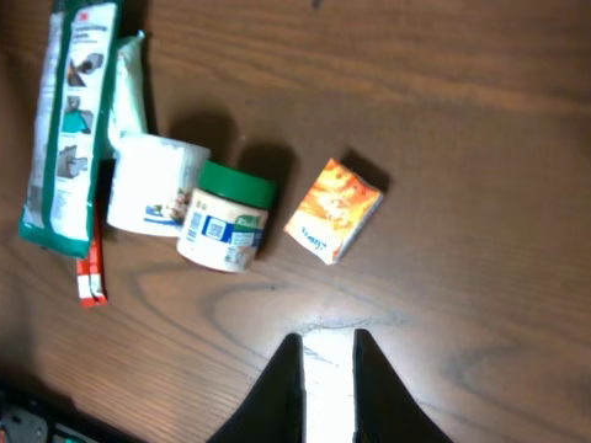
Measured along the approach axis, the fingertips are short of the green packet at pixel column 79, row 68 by 36.1 cm.
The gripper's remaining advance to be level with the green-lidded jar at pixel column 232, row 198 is 22.3 cm.
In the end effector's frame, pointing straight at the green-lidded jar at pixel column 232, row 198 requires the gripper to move down.
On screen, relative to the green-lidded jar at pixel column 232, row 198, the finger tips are lower.
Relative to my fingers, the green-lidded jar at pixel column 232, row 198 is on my left.
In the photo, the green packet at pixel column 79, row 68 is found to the left of the gripper.
